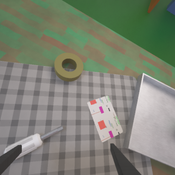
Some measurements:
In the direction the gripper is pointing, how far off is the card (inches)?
4.4 inches
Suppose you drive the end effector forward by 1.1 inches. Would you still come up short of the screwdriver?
yes
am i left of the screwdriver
no
